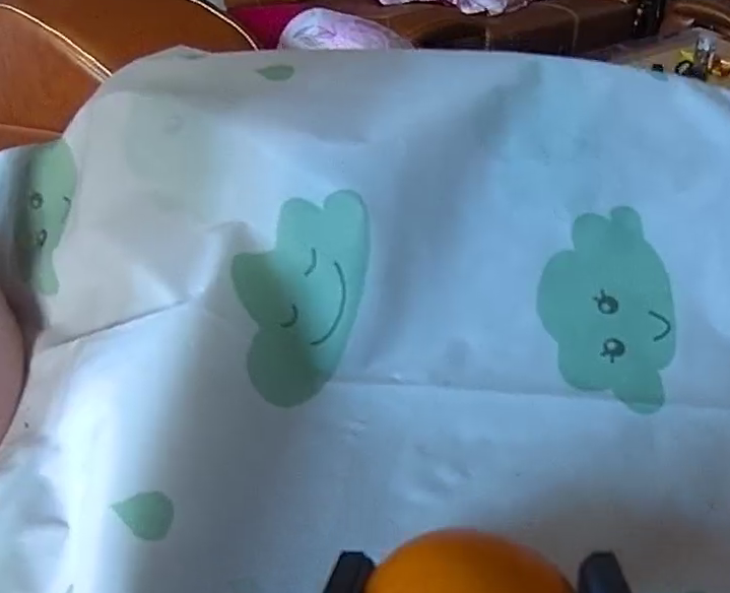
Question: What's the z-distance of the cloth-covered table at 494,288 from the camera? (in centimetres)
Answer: ~18.4 cm

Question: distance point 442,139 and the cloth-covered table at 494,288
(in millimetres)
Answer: ~51 mm

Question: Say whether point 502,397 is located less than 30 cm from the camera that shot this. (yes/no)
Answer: yes

